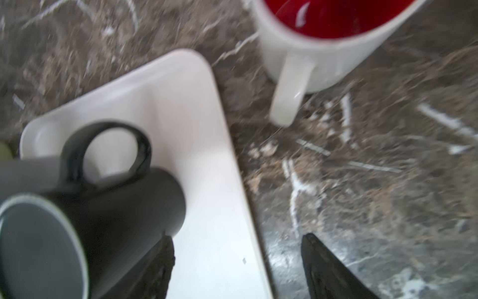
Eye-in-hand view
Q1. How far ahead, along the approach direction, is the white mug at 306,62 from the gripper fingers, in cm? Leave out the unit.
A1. 3

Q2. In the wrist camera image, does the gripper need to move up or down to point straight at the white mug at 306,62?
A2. up

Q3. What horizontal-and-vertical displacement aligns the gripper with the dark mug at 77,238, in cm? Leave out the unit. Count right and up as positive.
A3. [-8, 1]

